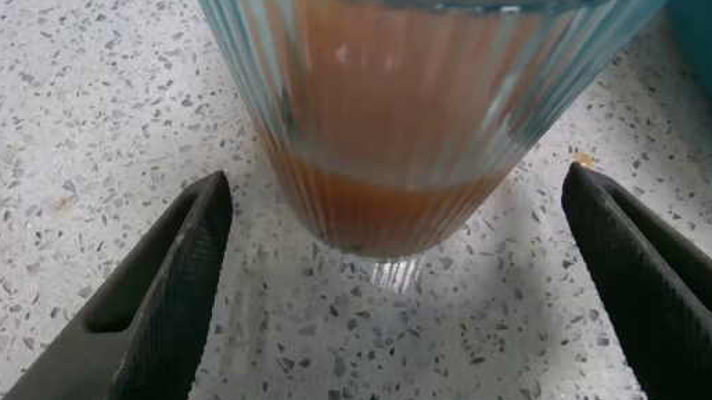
What's the distance from my viewpoint to point (367, 366)? Answer in a sentence.
Point (367, 366) appears at a camera distance of 13.3 centimeters.
Report the depth value at point (161, 339). Answer in a sentence.
The camera is separated from point (161, 339) by 8.2 centimeters.
Please compare point (665, 36) and the cup seen at (413, 105) and say which is nearer to the camera. Answer in a sentence.
In the depth comparison of point (665, 36) and the cup seen at (413, 105), the closer one is the cup seen at (413, 105).
Not the pixel distance, the real one: how far is point (180, 209) from the cup seen at (413, 105)? Answer in a sentence.
Measured in 3D, the distance from point (180, 209) to the cup seen at (413, 105) is 6.8 centimeters.
I wonder if point (450, 155) is further away from the camera than point (709, 40). Write 1 for yes and 0 for no.
0
Looking at this photo, what's the depth of point (615, 328)? Answer in a sentence.
Point (615, 328) appears at a camera distance of 9.6 centimeters.
Give the depth of point (180, 209) relative to the camera. Answer in a sentence.
The estimated depth of point (180, 209) from the camera is 10.6 centimeters.
